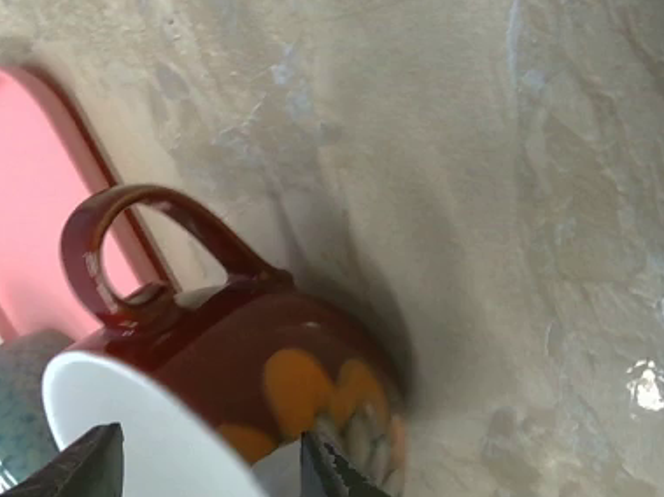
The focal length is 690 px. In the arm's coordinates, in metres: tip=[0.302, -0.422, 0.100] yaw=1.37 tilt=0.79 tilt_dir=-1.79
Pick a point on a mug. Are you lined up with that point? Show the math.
Mug: at (261, 361)
Spot straight below the gripper: (431, 261)
Gap right in the image ≈ -0.015 m
Gap up in the image ≈ -0.012 m
Image right, in the arm's axes = (cos(yaw), sin(yaw)) = (cos(1.37), sin(1.37)) = (0.199, 0.980)
Image up, in the arm's axes = (-sin(yaw), cos(yaw)) = (-0.980, 0.199)
Move = gap right · image right + gap up · image up = -0.015 · (0.199, 0.980) + (-0.012) · (-0.980, 0.199) = (0.009, -0.017) m
New position = tip + move = (0.302, -0.422) + (0.009, -0.017) = (0.311, -0.439) m
Length of the move = √(0.009² + (-0.017)²) = 0.019 m
Lined up (within 0.02 m)? 0.019 < 0.02, so yes
